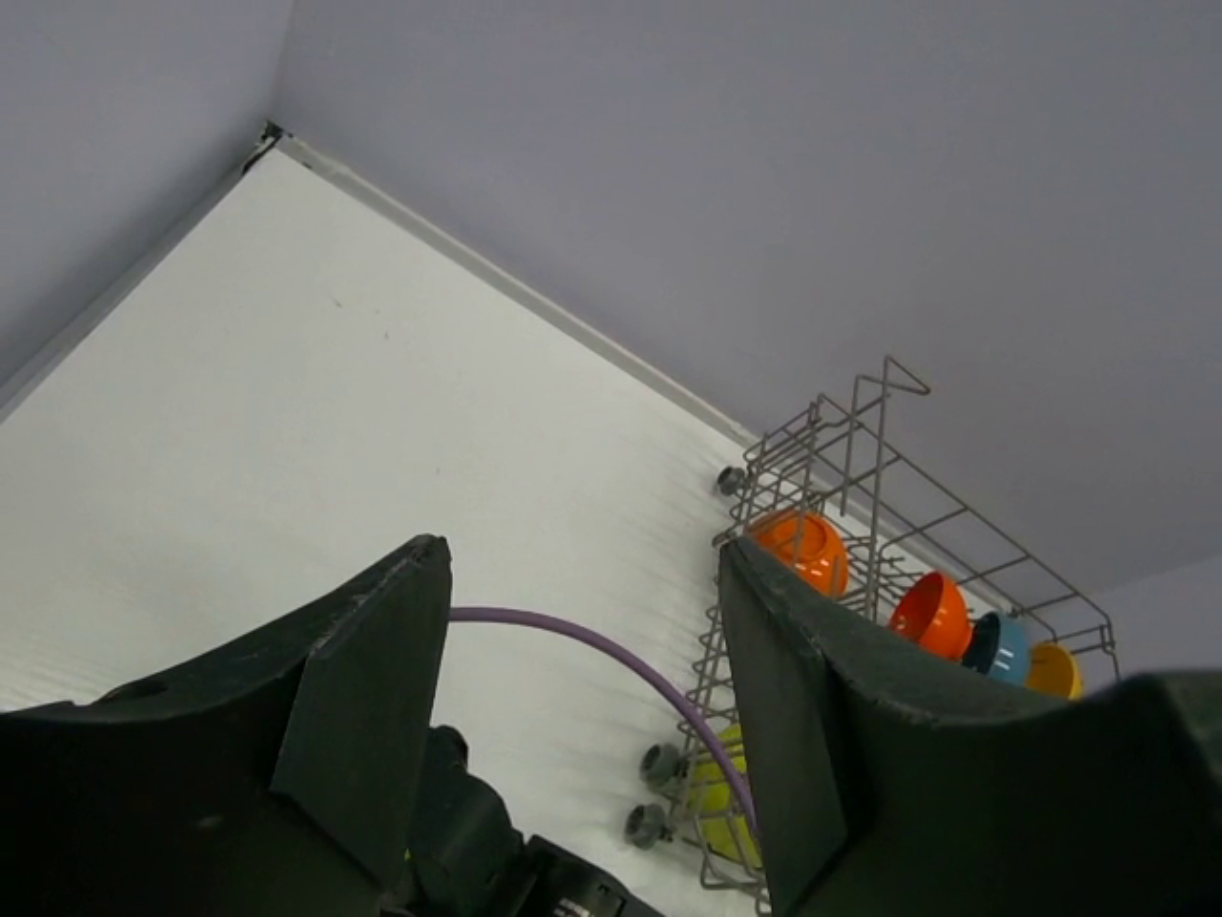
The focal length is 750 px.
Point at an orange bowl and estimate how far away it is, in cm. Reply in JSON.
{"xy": [930, 612], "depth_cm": 53.3}
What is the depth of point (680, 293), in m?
0.797
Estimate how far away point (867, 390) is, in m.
0.843
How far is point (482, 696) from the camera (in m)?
0.592
